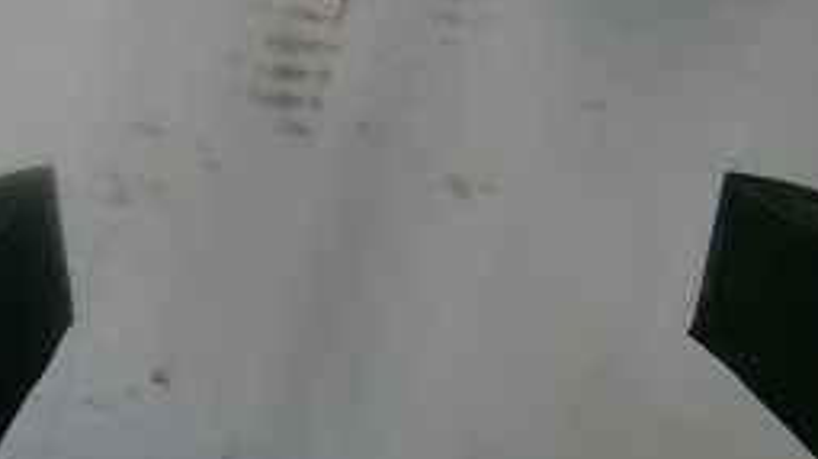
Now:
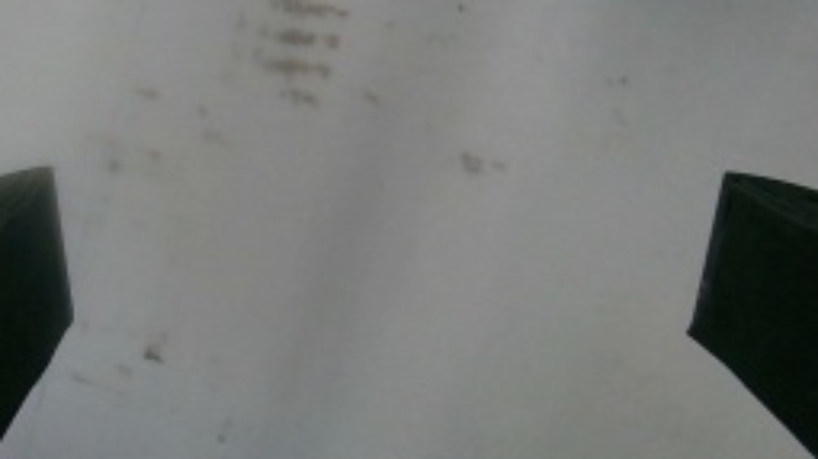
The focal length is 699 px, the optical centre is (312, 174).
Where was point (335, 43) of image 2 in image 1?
[326, 77]
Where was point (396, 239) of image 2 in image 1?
[389, 261]
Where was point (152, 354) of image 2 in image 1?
[159, 377]
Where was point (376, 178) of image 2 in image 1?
[369, 203]
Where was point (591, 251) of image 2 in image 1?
[577, 268]
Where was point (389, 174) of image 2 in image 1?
[381, 200]
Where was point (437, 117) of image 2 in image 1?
[425, 144]
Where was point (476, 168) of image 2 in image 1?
[463, 191]
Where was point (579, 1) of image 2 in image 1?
[555, 31]
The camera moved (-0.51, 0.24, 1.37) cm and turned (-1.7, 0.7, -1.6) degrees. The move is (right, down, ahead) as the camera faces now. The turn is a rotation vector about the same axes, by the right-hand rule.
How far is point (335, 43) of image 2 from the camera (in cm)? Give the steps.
Same point in image 1: (326, 77)
Lens distortion: small
With the camera's turn undone = (326, 77) rotated by (1.7, -0.7, 1.6) degrees = (321, 56)
Parallax in x = 321 - 335 = -14 px
Pixels from centre = 321 - 312 = 9 px
Depth = (focal length * move right - pixels from centre * move ahead) / parallax = (699 * (-0.51) - 9 * 1.37) / (-14) = (-356.49 - 12.33) / (-14) = -368.82 / (-14) = 26.3 cm
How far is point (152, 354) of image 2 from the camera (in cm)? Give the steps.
Same point in image 1: (159, 377)
Lens distortion: small
With the camera's turn undone = (159, 377) rotated by (1.7, -0.7, 1.6) degrees = (146, 351)
Parallax in x = 146 - 152 = -6 px, too small to triangulate
Depth by eye ~ 27.6 cm
